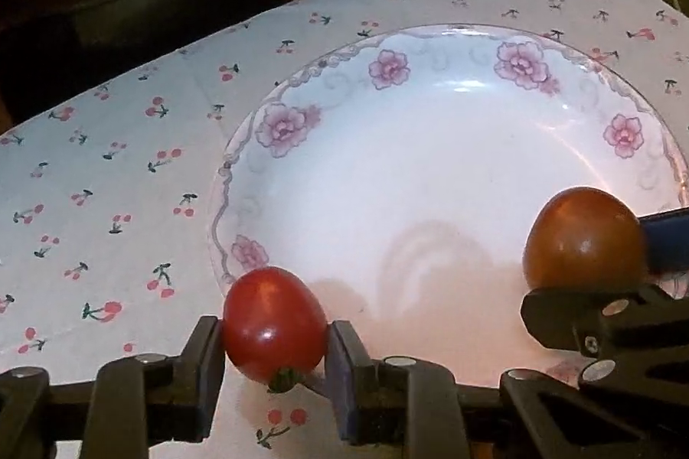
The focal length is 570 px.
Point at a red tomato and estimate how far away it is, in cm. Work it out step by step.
Pixel: (272, 317)
Opposite edges: (235, 280), (306, 372)
Apparent size = sqrt((306 - 235)^2 + (372 - 280)^2) = 116 px
Real size: about 3.1 cm
Depth = focal length * real size / apparent size = 570 * 3.1 / 116 = 15.2 cm
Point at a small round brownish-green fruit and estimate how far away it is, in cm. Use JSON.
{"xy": [586, 241], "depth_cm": 14.3}
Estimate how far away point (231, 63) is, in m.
0.32
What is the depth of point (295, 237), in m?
0.22
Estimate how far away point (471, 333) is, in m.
0.18
